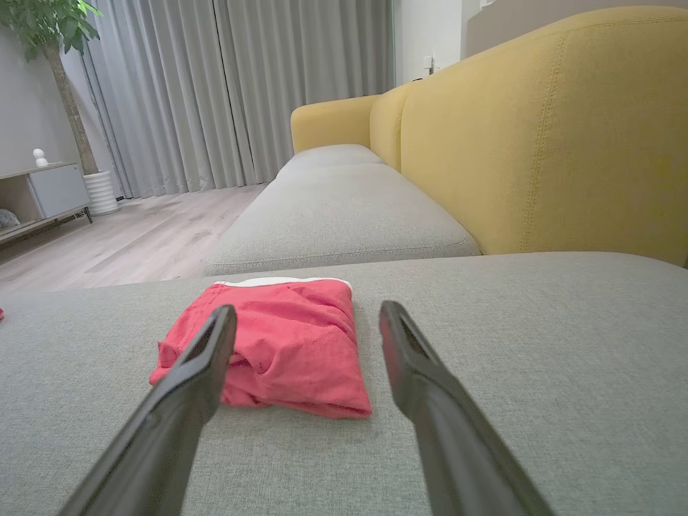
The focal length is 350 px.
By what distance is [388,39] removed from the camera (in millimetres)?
3460

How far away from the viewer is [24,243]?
236.2 cm

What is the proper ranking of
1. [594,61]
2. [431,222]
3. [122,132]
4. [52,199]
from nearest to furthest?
[594,61], [431,222], [52,199], [122,132]

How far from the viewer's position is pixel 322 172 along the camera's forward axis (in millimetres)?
1461

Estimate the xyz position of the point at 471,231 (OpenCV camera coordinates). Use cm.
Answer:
(26.8, -5.3, 79.1)

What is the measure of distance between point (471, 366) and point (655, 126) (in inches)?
20.43

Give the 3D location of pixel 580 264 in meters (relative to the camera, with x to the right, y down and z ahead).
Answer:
(0.286, 0.009, 0.460)

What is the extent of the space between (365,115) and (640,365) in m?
2.76

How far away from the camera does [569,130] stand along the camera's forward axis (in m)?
0.56

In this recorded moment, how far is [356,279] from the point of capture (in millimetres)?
442

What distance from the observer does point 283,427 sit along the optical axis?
22.9 centimetres

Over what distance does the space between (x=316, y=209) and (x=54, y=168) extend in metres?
2.64

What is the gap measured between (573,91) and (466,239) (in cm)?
27.5

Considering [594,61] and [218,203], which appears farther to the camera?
[218,203]

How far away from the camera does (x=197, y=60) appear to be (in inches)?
133.37

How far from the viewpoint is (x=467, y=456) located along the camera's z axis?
65mm

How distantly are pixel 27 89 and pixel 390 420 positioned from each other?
148.92 inches

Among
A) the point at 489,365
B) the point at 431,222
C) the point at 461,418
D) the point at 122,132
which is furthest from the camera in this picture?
the point at 122,132

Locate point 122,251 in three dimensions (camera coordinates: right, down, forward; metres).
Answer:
(-1.318, -0.046, 1.985)

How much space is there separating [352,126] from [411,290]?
2628 mm

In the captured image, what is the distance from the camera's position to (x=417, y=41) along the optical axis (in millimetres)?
2499

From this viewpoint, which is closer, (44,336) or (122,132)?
(44,336)

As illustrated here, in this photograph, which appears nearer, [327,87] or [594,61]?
[594,61]
